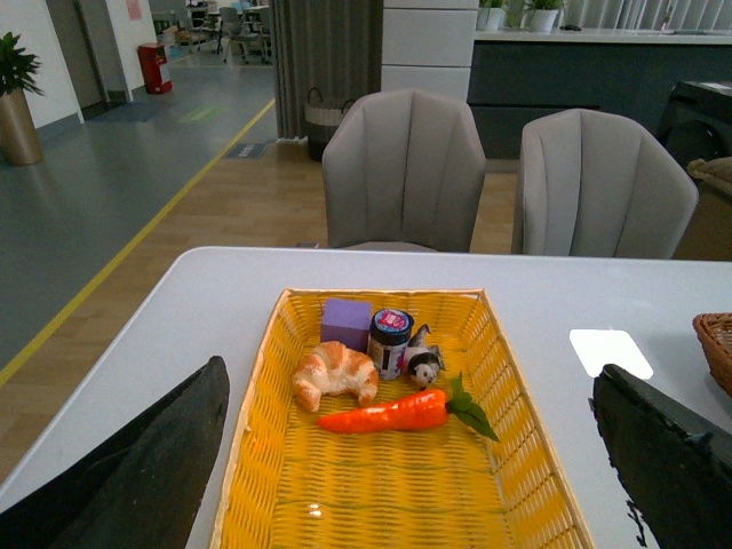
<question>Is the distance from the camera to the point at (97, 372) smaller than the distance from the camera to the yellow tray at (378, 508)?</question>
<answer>No</answer>
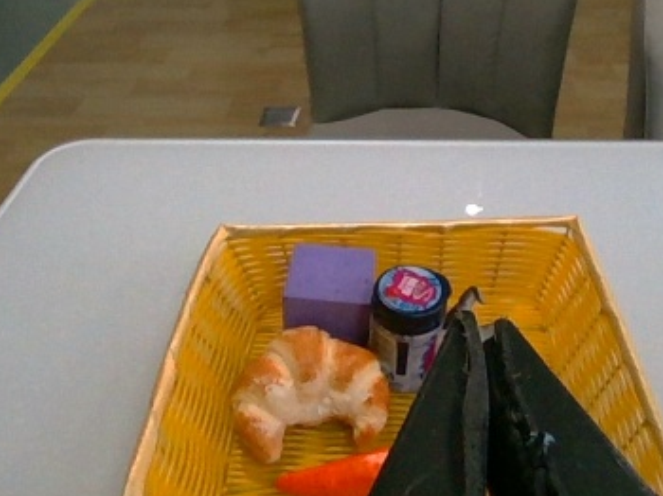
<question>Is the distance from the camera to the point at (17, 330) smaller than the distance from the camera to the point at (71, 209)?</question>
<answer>Yes</answer>
